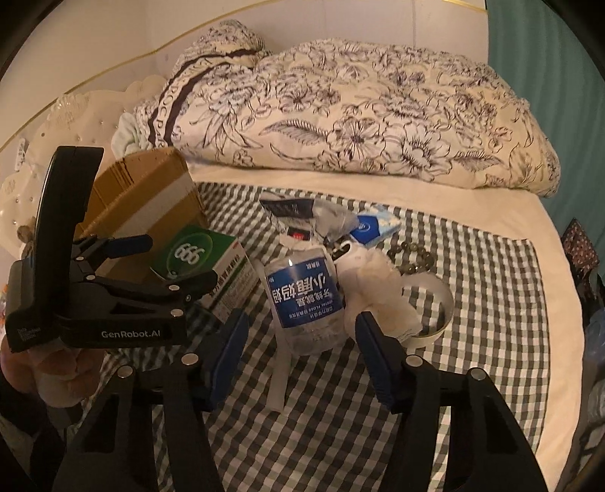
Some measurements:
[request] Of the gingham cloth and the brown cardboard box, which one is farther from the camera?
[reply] the brown cardboard box
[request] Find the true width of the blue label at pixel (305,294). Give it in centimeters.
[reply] 5.4 cm
